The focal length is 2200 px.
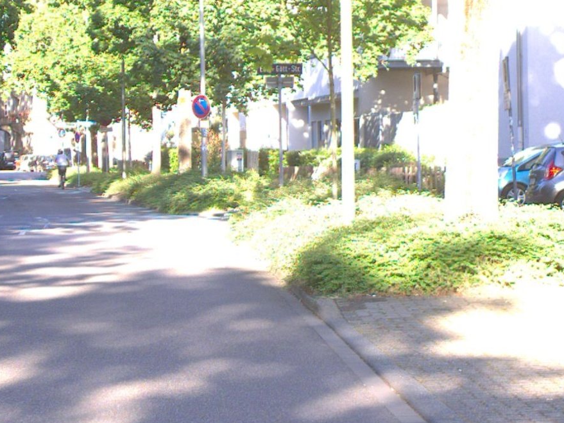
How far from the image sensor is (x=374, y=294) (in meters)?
19.9

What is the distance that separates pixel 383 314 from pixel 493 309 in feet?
3.05

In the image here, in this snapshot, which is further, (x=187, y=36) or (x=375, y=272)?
(x=187, y=36)

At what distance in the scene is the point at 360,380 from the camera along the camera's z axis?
46.3 ft

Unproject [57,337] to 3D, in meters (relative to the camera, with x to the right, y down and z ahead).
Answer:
(-1.72, 0.96, 16.77)

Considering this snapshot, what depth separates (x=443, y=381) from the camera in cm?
1401

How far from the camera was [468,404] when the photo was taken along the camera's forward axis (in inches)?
504

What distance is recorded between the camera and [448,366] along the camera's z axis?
14.6m

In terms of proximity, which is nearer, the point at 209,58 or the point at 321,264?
the point at 321,264

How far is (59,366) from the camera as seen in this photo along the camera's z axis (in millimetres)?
14698

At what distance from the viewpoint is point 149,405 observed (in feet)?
41.5

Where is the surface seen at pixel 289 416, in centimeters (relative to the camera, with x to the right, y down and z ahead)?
(4, 113, 1225)

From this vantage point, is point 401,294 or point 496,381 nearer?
point 496,381

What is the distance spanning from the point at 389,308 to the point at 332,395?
5832 mm

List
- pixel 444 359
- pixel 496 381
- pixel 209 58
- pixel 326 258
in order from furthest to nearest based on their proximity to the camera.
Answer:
1. pixel 209 58
2. pixel 326 258
3. pixel 444 359
4. pixel 496 381

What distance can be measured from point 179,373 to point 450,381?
5.88 ft

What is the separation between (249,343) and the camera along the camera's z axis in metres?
16.4

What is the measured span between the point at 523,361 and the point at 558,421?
2928 mm

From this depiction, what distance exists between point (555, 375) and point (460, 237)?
6579 millimetres

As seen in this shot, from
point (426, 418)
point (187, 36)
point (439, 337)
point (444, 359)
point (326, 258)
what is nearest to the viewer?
point (426, 418)

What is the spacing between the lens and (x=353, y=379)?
46.7 feet

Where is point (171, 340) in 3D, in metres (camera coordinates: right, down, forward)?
(-0.84, 0.98, 16.73)

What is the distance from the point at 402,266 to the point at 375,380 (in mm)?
6237
